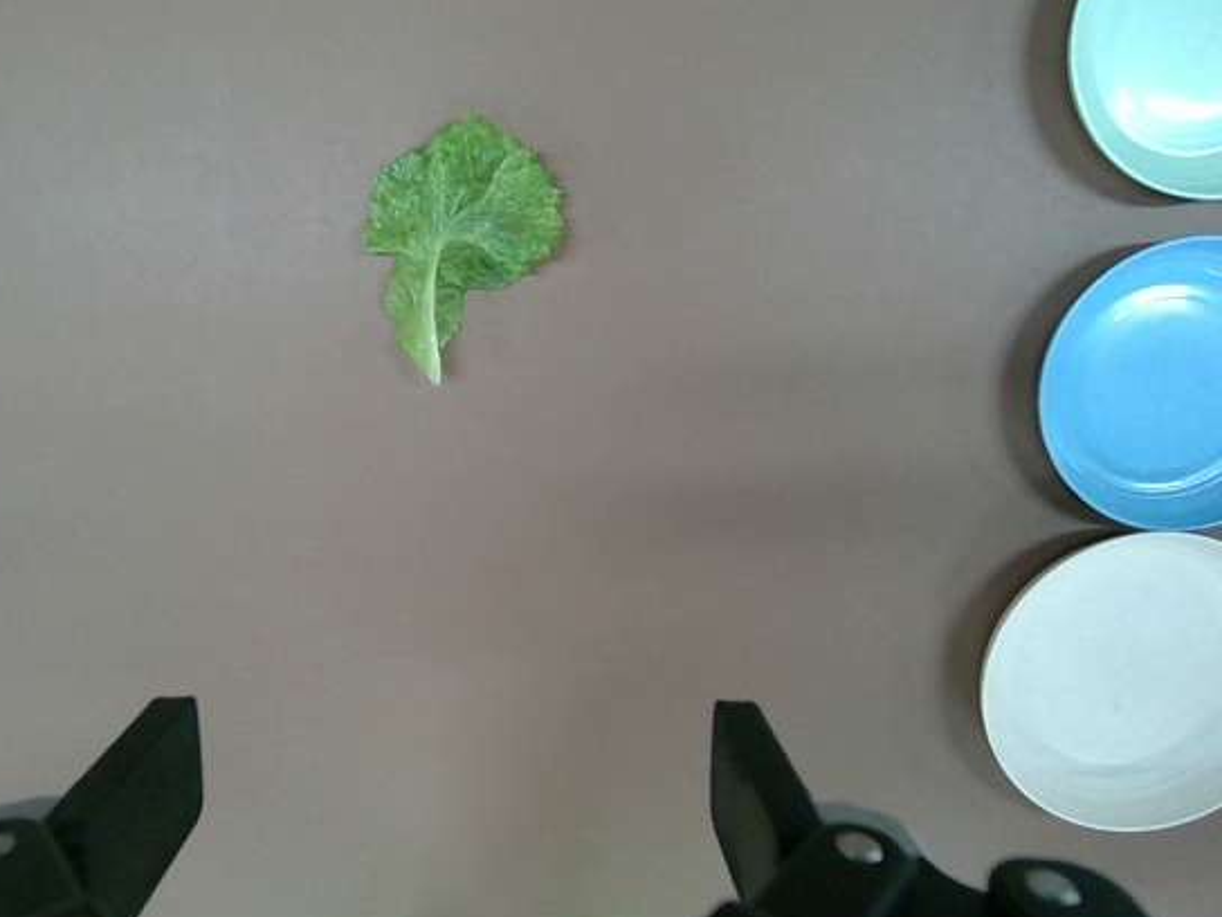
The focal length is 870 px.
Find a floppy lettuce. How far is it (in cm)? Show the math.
Position in the image: (466, 210)
Edge pixels: (386, 303), (523, 144)
Size in pixels = sqrt((523 - 386)**2 + (303 - 144)**2) = 210 px
Real size ~ 13.9 cm
Depth = focal length * real size / size in pixels = 870 * 13.9 / 210 = 57.6 cm
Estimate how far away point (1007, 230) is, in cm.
58.1
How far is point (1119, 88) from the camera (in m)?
0.551
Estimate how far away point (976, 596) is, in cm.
62.6
